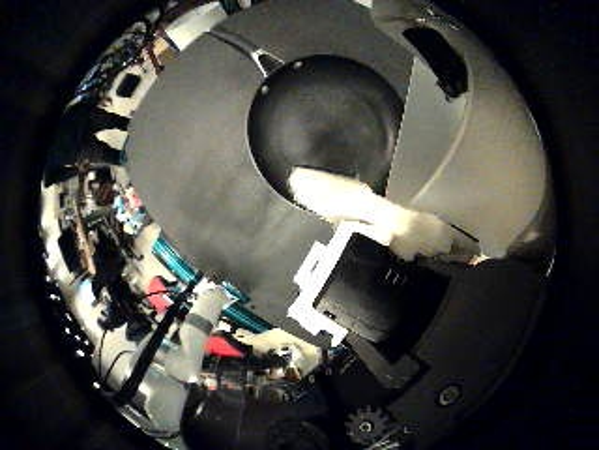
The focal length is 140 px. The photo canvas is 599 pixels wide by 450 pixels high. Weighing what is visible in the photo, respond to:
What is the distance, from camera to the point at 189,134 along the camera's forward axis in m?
0.235

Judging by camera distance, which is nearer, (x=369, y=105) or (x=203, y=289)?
(x=369, y=105)

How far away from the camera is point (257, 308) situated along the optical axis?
361mm

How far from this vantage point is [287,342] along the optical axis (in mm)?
1658

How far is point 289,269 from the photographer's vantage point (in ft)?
1.039

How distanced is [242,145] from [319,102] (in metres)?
0.164

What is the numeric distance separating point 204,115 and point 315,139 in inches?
9.45

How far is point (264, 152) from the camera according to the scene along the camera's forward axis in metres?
0.220

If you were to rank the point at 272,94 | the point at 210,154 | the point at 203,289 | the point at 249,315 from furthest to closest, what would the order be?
1. the point at 249,315
2. the point at 203,289
3. the point at 210,154
4. the point at 272,94

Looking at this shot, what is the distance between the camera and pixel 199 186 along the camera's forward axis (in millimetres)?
268

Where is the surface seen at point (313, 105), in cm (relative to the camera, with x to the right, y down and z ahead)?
(2.7, -21.0, 21.7)

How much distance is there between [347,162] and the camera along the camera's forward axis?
0.245 metres

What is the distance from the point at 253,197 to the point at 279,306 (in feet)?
0.946

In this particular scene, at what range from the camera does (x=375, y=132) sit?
0.743 feet

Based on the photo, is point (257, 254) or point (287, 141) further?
point (257, 254)

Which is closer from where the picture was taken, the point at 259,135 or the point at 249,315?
the point at 259,135

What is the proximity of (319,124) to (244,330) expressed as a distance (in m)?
2.328

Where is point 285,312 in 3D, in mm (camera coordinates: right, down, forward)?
(-36, 250, 360)

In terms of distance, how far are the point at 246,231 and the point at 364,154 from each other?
0.279m

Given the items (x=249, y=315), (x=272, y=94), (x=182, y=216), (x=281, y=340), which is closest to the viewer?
(x=272, y=94)

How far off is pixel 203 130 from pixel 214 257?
0.954 ft

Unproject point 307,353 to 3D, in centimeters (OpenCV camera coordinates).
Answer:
(14.1, 199.4, 170.1)

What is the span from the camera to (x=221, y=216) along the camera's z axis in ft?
0.938
